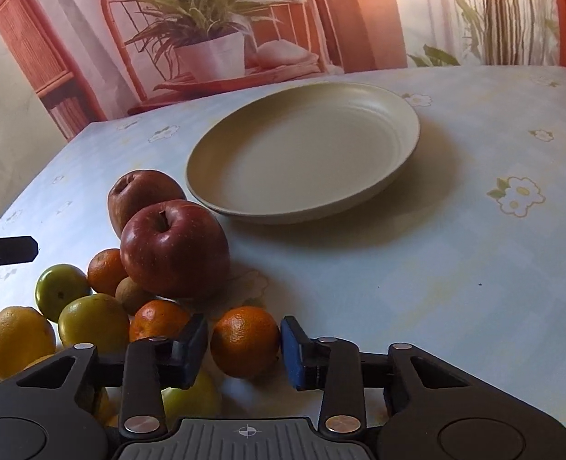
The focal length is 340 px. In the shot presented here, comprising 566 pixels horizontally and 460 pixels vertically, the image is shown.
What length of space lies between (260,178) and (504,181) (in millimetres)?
194

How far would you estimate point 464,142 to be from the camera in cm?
25.1

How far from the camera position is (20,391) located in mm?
52

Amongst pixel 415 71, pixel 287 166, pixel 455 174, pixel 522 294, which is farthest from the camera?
pixel 415 71

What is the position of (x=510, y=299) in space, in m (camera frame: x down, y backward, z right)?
(0.035, -0.152, 0.125)

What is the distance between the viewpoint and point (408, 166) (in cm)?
24.7

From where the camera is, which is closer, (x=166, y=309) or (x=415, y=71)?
(x=166, y=309)

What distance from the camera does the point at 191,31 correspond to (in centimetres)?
51.2

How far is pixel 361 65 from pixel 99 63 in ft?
1.718

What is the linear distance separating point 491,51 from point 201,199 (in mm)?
516

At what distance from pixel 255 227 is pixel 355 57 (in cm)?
41.1

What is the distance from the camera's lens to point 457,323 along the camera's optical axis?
0.506 feet

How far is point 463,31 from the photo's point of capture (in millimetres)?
416

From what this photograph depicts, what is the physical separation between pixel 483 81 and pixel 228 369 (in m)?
0.395

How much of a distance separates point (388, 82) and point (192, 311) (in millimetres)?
329

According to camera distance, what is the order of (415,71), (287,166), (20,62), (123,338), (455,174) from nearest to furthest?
(123,338), (455,174), (287,166), (415,71), (20,62)

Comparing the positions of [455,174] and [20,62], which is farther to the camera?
[20,62]

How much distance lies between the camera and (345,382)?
74 mm

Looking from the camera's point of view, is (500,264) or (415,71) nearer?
(500,264)

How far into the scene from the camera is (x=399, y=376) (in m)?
0.076

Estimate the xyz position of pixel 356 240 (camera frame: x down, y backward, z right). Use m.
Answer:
(0.007, -0.211, 0.046)

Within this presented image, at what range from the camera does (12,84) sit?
727 mm

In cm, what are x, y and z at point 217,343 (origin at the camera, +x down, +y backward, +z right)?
(4.6, -13.1, -2.6)
